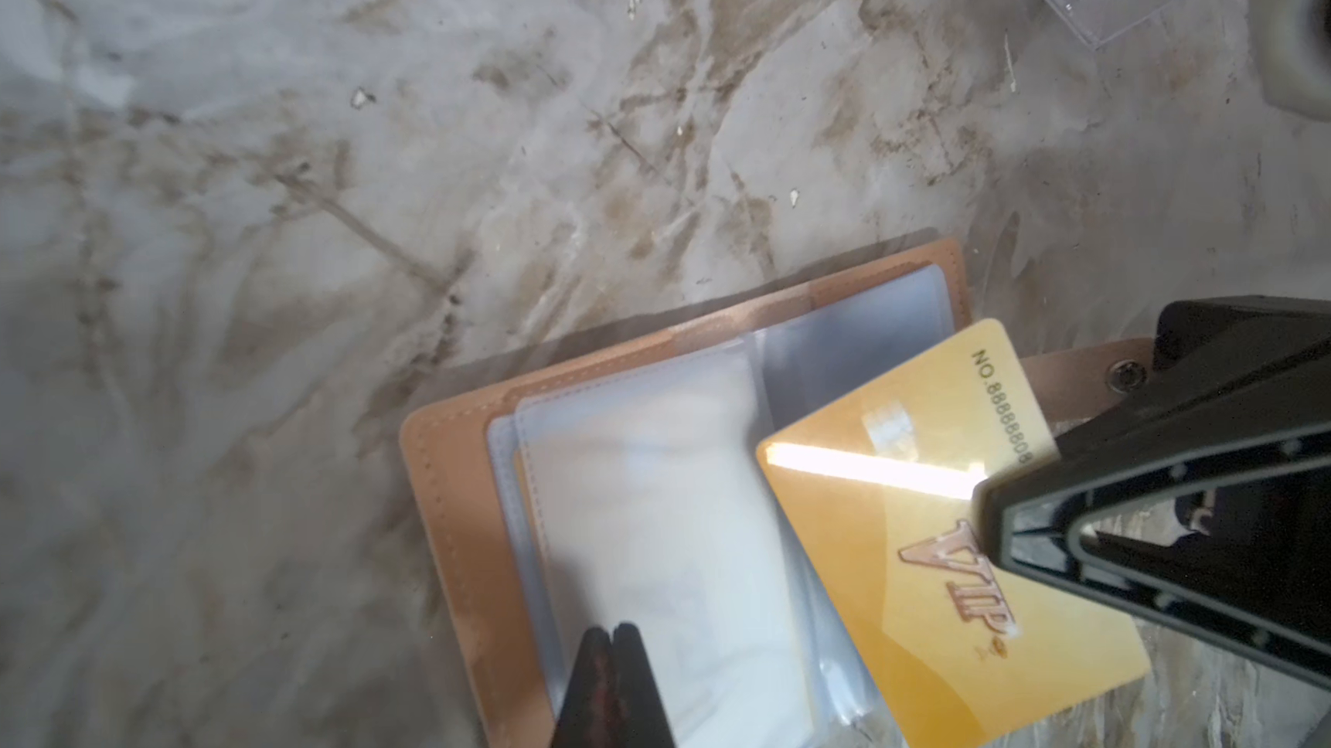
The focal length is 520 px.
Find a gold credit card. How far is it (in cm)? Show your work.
Pixel: (921, 623)
Edges: (873, 379), (1037, 720)
Span in the image = √((1037 − 873)² + (720 − 379)²) = 378 px
Physical span ≈ 8.5 cm
Distance from the camera = focal length × physical span ÷ span in the image = 520 × 8.5 ÷ 378 = 11.7 cm
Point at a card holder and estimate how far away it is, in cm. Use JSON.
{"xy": [467, 518], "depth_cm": 9.7}
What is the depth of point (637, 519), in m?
0.109
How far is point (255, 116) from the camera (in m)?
0.088
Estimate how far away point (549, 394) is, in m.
0.103
